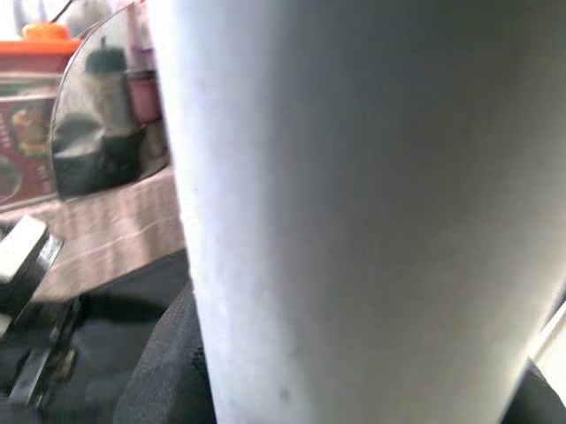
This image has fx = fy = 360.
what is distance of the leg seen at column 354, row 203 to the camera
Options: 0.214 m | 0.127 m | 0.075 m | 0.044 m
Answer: 0.044 m
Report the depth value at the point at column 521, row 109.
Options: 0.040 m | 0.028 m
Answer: 0.040 m
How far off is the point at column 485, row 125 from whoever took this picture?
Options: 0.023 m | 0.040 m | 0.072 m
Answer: 0.040 m
